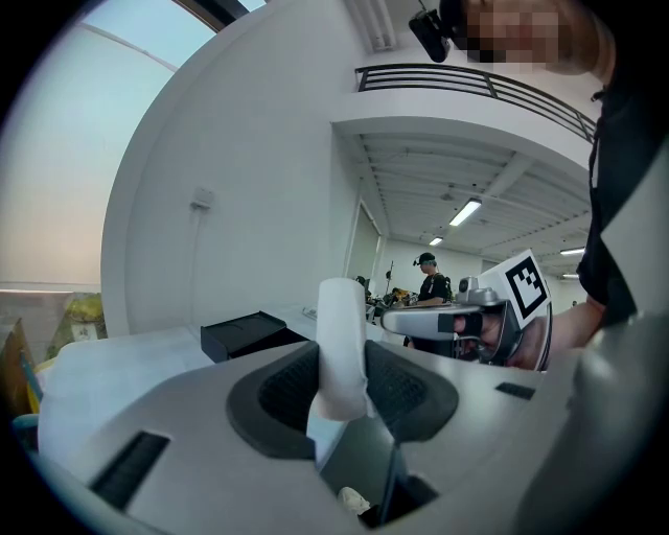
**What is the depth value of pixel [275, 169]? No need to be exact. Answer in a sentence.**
Looking through the camera, pixel [275, 169] is about 88 cm away.

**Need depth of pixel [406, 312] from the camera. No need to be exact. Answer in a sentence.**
The distance from the camera to pixel [406, 312] is 15 cm.

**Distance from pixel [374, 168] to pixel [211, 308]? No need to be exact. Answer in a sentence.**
The vector from pixel [211, 308] to pixel [374, 168] has a length of 277 cm.

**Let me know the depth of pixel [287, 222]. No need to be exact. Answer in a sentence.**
Pixel [287, 222] appears at a camera distance of 111 cm.

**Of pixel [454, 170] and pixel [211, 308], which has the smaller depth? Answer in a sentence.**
Looking at pixel [454, 170] and pixel [211, 308], what sits nearer the lens is pixel [211, 308].

